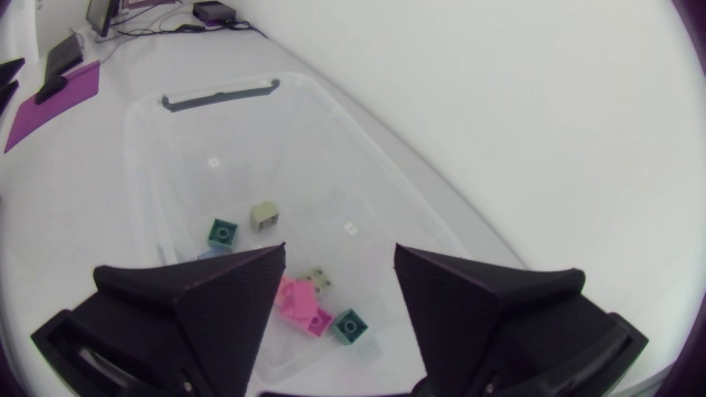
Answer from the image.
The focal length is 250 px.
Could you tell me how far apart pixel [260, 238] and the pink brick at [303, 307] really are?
~10.8 centimeters
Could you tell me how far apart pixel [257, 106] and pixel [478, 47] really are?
~38.7 centimeters
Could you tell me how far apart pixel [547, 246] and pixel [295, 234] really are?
~51.0 centimeters
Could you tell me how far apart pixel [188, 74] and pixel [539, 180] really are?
~79.0 centimeters
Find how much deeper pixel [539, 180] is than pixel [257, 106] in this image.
~12.9 centimeters
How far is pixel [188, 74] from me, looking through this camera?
~47.0 centimeters
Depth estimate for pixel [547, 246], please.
~39.3 centimeters
